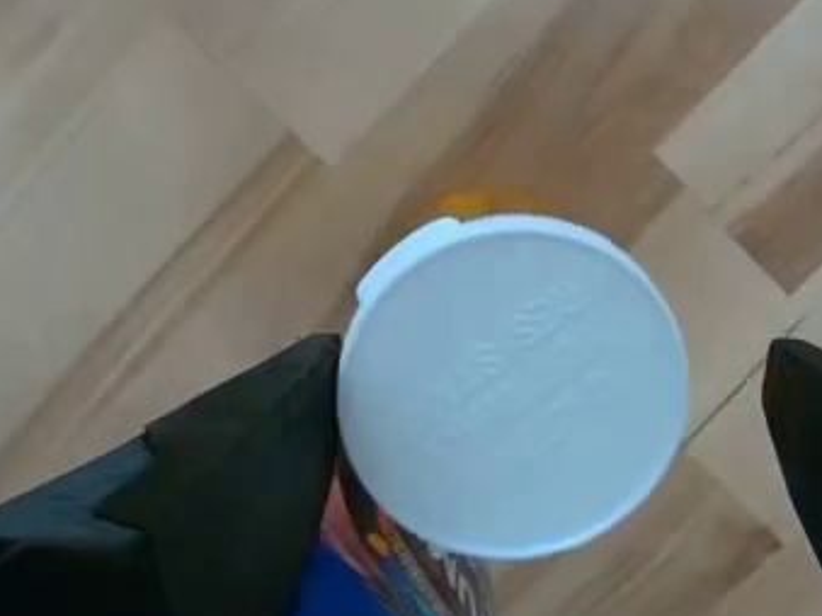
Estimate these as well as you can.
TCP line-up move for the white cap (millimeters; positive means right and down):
(-8, -9)
